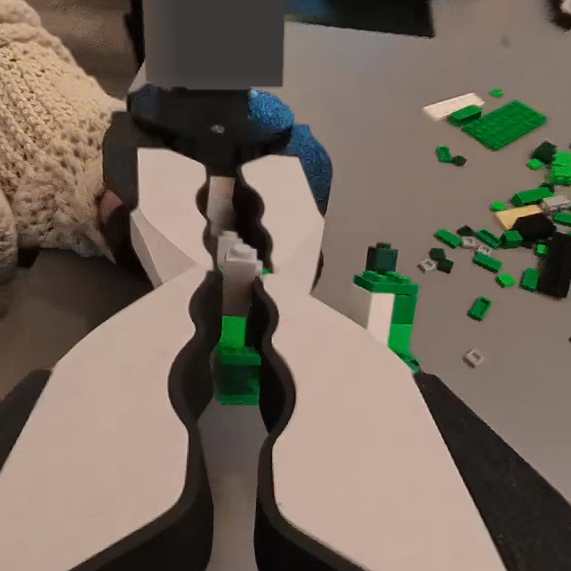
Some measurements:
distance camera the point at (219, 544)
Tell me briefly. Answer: 0.245 meters from the camera.
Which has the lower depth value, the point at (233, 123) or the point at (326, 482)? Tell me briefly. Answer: Should be the point at (326, 482).
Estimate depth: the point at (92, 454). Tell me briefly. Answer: The point at (92, 454) sits about 0.075 meters away.
